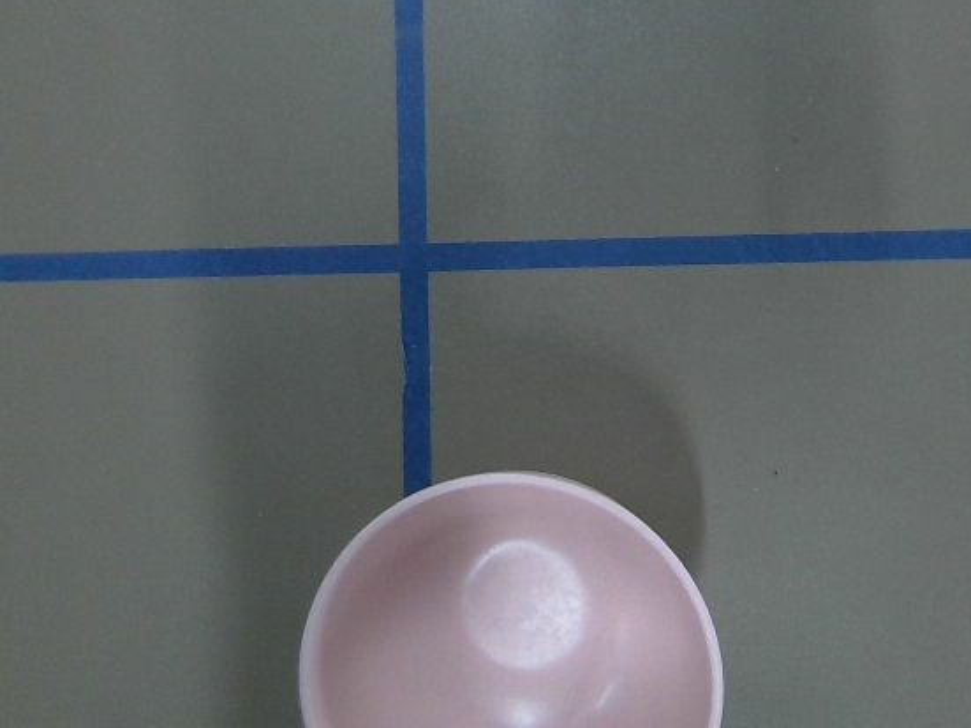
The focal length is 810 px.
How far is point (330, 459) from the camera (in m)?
0.293
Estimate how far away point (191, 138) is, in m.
0.291
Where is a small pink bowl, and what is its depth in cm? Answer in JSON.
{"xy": [503, 600], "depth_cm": 28.1}
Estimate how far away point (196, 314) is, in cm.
29.3
